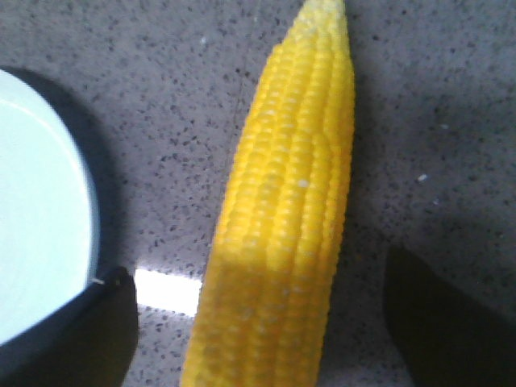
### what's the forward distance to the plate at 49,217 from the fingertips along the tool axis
80 mm or so.

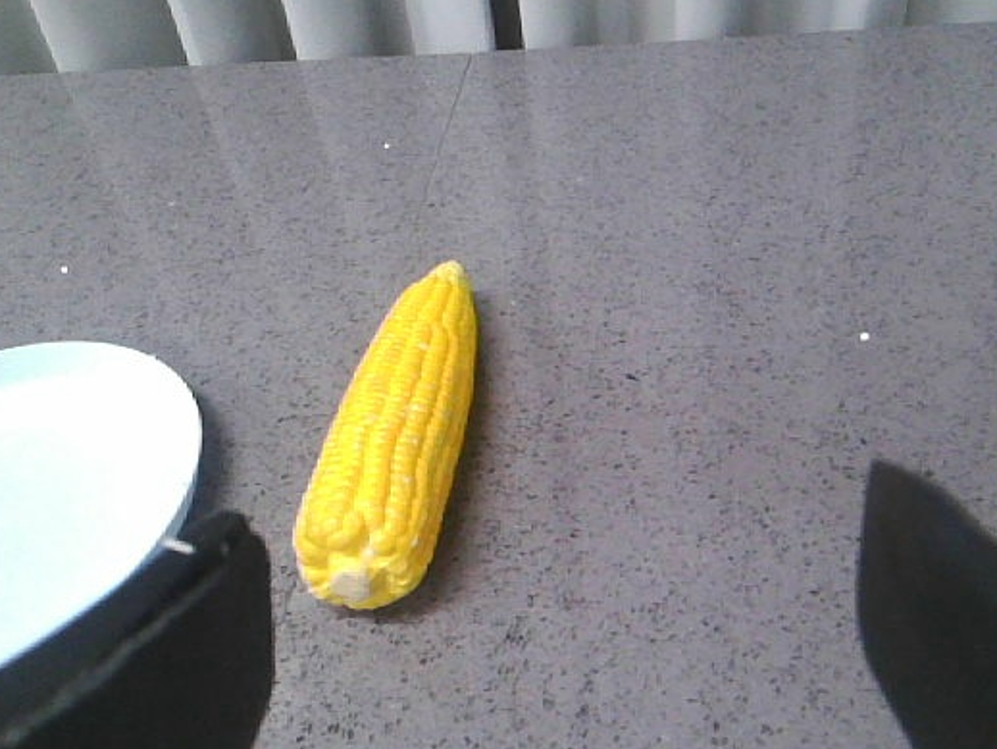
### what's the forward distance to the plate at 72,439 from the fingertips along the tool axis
268 mm or so.

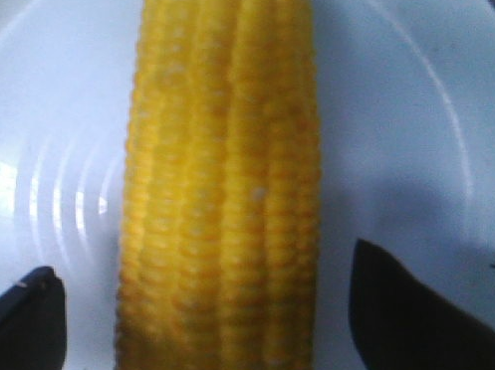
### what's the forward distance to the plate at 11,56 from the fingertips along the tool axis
41 mm or so.

